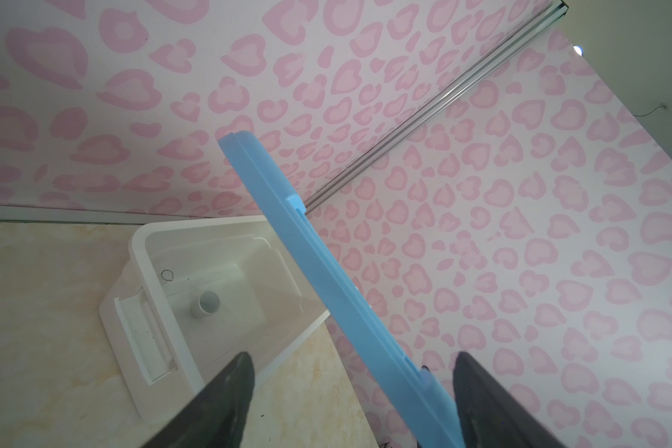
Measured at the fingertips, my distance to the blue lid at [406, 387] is 3.0 centimeters.
